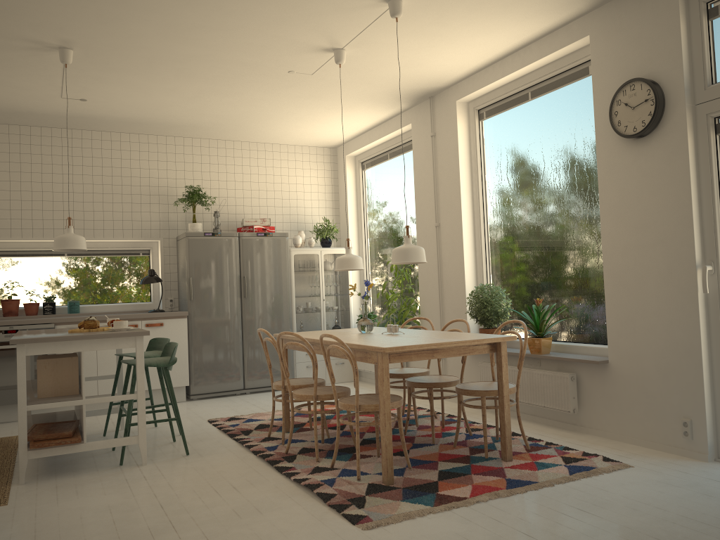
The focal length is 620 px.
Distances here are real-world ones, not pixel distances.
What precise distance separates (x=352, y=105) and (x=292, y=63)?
1284mm

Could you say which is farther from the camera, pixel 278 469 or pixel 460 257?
pixel 460 257

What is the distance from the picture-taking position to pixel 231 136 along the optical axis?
7.13 metres

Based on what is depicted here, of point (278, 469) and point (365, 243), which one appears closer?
point (278, 469)

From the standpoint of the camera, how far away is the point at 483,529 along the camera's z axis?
2717mm

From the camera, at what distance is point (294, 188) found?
25.1 feet

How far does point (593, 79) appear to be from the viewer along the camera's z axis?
425cm

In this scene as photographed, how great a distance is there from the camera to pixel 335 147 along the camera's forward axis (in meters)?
7.90

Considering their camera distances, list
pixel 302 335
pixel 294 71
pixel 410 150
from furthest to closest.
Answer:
pixel 410 150 > pixel 294 71 > pixel 302 335

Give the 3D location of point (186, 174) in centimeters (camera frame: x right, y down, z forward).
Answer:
(-197, -104, 707)

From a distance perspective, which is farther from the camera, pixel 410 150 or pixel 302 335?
pixel 410 150

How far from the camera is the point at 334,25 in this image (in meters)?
4.30

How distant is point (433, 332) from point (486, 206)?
1790 mm

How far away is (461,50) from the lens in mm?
4847

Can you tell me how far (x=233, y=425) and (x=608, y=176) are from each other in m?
3.45

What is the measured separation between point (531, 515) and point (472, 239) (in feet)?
10.2

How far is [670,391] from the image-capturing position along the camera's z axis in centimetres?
377

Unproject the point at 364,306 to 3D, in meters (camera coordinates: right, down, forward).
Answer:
(0.03, 0.30, 4.51)

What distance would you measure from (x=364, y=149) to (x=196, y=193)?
2.04 meters

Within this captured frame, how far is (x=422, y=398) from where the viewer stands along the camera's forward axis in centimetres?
429

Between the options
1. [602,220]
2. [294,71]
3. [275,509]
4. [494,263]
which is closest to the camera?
[275,509]

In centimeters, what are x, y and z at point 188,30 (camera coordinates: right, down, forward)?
(-118, -161, 428)

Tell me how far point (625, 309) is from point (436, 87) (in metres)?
2.74
